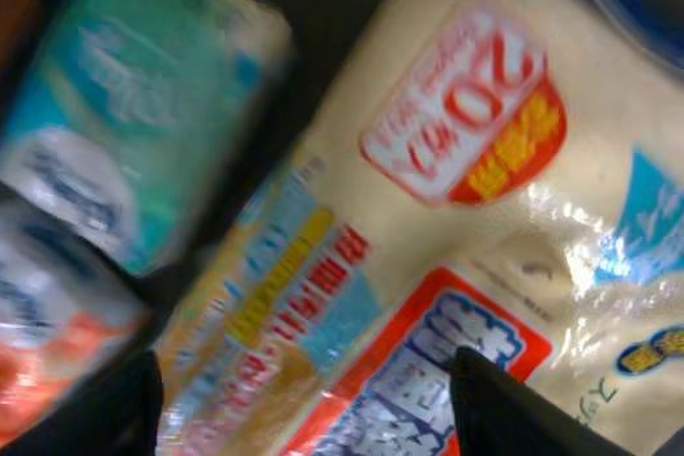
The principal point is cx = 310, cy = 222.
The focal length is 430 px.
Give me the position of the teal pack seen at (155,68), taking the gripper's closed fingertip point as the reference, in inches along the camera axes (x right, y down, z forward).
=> (-1.4, -2.7, 0.1)
